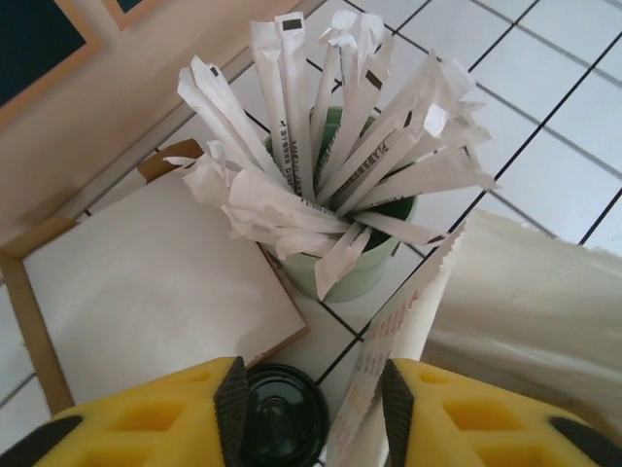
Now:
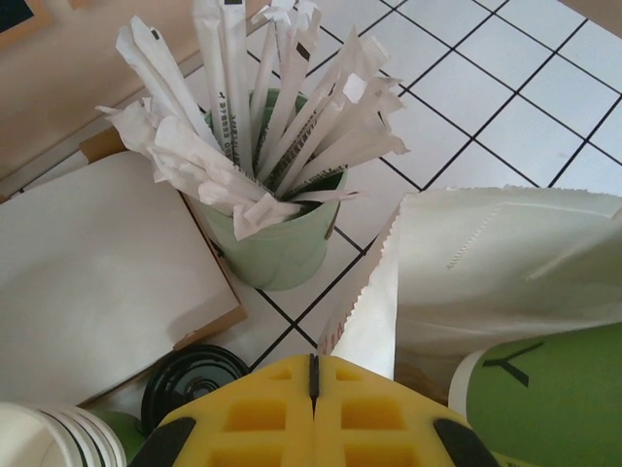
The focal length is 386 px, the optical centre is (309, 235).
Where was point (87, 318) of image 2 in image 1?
[159, 339]
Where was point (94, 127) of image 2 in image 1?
[147, 142]
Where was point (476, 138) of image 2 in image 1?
[546, 125]
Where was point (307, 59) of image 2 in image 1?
[379, 88]
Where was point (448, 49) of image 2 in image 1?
[509, 24]
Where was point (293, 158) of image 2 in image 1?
[359, 180]
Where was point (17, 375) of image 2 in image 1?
[101, 393]
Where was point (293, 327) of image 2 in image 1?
[358, 339]
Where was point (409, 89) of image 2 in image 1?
hidden
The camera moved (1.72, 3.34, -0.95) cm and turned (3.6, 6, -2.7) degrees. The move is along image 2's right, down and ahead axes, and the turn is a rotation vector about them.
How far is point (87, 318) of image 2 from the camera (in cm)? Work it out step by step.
Match in image 1: (159, 339)
Lens distortion: small
With the camera's turn undone = (159, 339) rotated by (-3.6, -6, 2.7) degrees = (101, 363)
Shift in y = 363 - 318 = 45 px
Pixels from centre = 363 - 235 = 128 px
Depth = (focal length * move down - pixels from centre * move ahead) / shift = (386 * 3.34 - 128 * (-0.95)) / 45 = (1289.24 - (-121.6)) / 45 = 1410.84 / 45 = 31.4 cm
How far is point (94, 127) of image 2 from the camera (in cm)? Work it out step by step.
Match in image 1: (147, 142)
Lens distortion: small
With the camera's turn undone = (147, 142) rotated by (-3.6, -6, 2.7) degrees = (104, 155)
Shift in y = 155 - 127 = 28 px
Pixels from centre = 155 - 235 = -80 px
Depth = (focal length * move down - pixels from centre * move ahead) / shift = (386 * 3.34 - (-80) * (-0.95)) / 28 = (1289.24 - 76) / 28 = 1213.24 / 28 = 43.3 cm
